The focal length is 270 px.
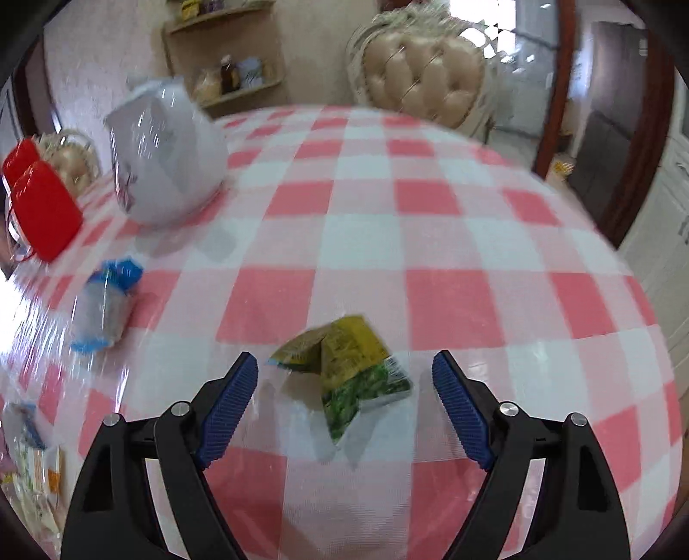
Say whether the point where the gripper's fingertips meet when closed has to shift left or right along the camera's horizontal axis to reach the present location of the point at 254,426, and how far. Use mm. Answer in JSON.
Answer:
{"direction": "left", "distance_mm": 45}

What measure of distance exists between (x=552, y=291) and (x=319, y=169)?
239mm

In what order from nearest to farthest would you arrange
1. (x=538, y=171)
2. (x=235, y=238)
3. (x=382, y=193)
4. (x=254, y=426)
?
(x=254, y=426)
(x=235, y=238)
(x=382, y=193)
(x=538, y=171)

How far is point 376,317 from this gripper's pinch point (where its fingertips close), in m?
0.029

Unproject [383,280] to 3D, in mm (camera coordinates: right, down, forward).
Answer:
(23, -3, 159)

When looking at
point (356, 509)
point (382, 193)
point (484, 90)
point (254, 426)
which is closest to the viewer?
point (356, 509)

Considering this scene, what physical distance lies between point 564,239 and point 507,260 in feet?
0.276

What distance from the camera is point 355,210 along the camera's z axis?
0.205 meters

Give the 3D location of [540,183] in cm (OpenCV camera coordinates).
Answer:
(22.8, -12.1, 23.2)

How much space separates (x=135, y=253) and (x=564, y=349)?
36.3 centimetres

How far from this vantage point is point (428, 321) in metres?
0.138

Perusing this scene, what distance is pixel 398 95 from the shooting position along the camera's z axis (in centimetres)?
71.0

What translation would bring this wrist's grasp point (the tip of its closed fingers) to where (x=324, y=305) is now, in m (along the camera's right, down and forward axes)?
(-0.013, -0.026, 0.021)

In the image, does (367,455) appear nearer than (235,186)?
Yes

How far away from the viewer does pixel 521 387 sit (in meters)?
0.108

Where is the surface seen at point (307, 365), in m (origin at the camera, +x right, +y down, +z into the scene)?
(-0.015, 0.030, 0.096)

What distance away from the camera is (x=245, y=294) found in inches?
6.29

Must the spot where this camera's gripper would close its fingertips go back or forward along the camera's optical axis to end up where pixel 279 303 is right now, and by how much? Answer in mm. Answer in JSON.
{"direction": "forward", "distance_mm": 24}

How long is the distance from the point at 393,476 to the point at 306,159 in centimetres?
30.0

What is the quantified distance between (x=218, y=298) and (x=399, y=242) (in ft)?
0.418

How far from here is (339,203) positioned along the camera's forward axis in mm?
212

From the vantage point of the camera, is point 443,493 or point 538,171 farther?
point 538,171

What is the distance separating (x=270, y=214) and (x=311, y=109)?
14.53 inches

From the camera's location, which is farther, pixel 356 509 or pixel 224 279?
pixel 224 279

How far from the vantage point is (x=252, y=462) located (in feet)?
0.319

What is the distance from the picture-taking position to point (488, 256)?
16.6cm

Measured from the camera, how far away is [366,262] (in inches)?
6.65
